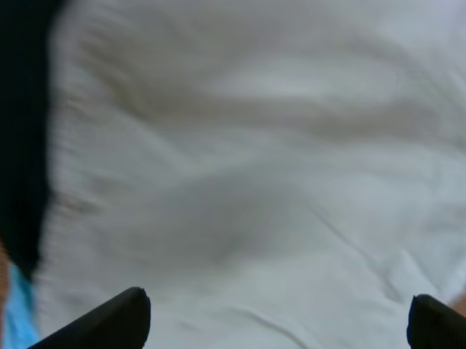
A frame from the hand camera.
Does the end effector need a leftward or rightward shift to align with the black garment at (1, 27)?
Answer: For the black garment at (1, 27), it's left.
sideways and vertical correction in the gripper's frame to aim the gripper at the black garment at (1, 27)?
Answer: The gripper should go 166 millimetres to the left and 71 millimetres up.
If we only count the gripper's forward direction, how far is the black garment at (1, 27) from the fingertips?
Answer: I'd say 148 millimetres.
